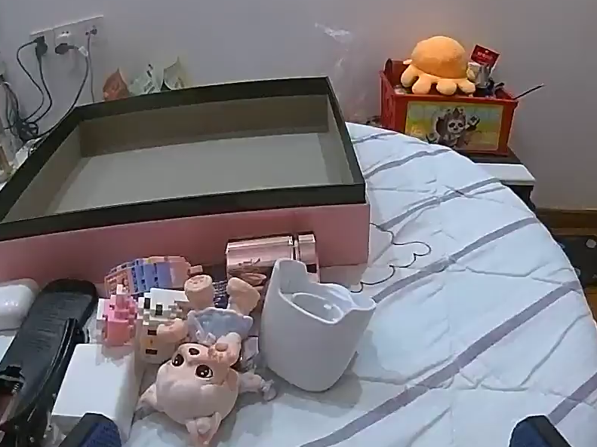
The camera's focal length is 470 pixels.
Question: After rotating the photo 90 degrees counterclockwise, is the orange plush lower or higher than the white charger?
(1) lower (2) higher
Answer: 2

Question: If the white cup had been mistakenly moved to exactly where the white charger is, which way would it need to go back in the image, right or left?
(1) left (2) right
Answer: 2

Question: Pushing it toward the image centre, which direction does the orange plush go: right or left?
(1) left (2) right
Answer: 1

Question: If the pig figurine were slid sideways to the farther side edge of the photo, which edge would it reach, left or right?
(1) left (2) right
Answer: 2

